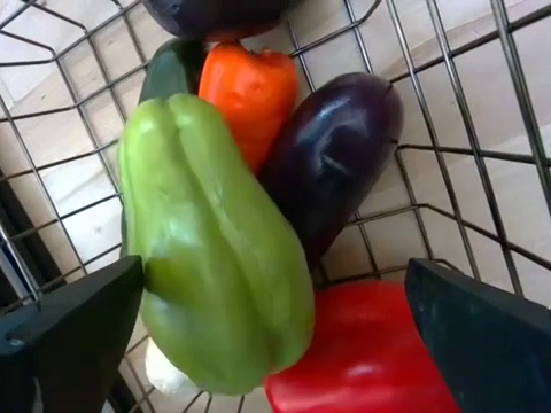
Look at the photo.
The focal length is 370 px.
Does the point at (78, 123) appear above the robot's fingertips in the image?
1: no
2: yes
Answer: 2: yes
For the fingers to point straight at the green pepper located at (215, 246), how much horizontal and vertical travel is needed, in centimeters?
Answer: Left by 1.4 centimetres and up by 0.8 centimetres
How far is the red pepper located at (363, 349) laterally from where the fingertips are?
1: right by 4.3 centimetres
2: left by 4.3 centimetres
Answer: 1: right by 4.3 centimetres
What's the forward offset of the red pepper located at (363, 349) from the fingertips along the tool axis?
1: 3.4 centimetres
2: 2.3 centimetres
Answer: 2: 2.3 centimetres
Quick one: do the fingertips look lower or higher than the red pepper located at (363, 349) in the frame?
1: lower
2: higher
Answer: 2: higher
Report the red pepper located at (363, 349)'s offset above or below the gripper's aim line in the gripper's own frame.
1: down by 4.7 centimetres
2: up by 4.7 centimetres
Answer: 1: down by 4.7 centimetres
